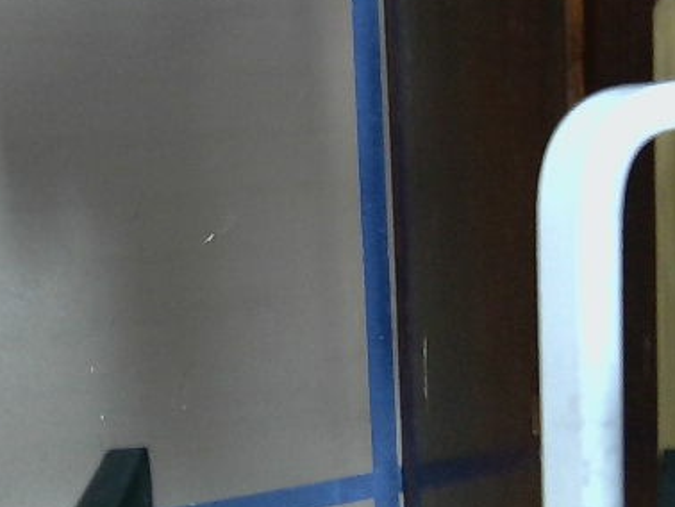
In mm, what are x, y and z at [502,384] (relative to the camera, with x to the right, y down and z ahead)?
(44, 35, 226)

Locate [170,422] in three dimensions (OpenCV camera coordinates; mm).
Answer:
(-56, 57, 281)

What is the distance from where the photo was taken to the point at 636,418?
0.16m

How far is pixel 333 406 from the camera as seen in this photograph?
0.976ft

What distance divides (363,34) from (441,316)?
0.10 m

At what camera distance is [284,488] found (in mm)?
296

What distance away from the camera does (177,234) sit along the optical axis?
273 millimetres

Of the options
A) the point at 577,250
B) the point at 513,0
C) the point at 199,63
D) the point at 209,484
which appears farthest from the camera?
the point at 209,484

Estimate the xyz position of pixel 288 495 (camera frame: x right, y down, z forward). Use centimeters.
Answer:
(-1.7, 8.5, 29.7)

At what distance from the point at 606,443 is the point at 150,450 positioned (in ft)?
0.59

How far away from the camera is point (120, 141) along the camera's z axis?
26.3cm

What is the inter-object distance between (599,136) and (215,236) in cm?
17.0

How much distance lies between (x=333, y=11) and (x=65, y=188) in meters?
0.11

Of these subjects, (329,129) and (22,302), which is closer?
(22,302)

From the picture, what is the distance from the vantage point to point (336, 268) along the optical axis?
0.955 feet

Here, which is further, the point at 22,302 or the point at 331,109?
the point at 331,109

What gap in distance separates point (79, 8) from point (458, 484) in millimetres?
189

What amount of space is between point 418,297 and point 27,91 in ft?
0.46

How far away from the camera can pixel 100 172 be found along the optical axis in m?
0.26

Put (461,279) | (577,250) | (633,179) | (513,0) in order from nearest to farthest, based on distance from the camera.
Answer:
(577,250) < (633,179) < (513,0) < (461,279)

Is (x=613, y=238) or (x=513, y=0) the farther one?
(x=513, y=0)

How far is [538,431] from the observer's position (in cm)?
20.9

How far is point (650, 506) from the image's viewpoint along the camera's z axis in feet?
0.53
